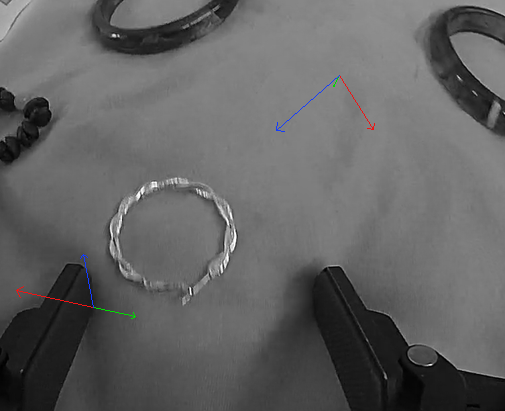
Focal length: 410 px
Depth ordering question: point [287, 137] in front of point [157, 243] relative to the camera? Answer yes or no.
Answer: no
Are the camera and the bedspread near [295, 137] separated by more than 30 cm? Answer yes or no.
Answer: no
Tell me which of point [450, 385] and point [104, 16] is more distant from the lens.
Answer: point [104, 16]
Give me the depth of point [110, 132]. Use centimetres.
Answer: 14.2 cm
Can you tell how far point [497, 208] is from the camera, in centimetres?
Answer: 12.8 cm
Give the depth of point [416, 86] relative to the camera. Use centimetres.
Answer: 15.3 cm
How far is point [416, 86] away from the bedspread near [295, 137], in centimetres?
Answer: 5.8 cm
